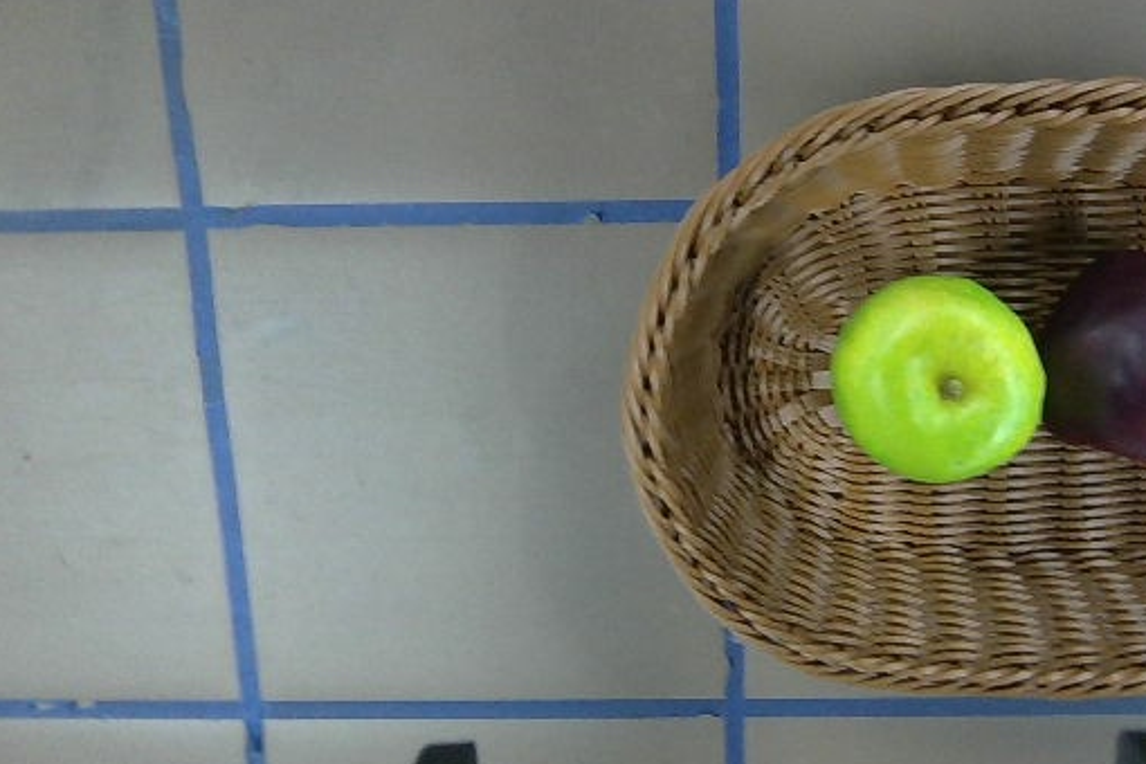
(1) Hey, can you tell me if the green apple is wider than 0.2 m?
[A] Yes
[B] No
Solution: B
(2) Right or left: which way would the green apple need to move to be horizontally centred in the frame?
[A] left
[B] right
Solution: A
